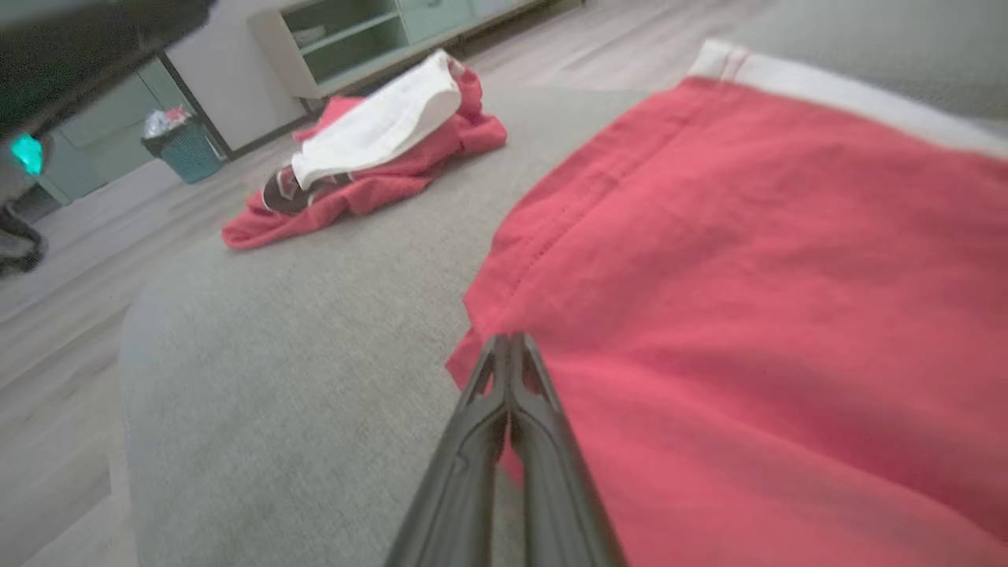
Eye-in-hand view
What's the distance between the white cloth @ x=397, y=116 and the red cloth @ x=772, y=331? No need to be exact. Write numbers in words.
twenty-seven centimetres
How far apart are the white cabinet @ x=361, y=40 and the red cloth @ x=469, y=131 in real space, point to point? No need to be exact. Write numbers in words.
two hundred nine centimetres
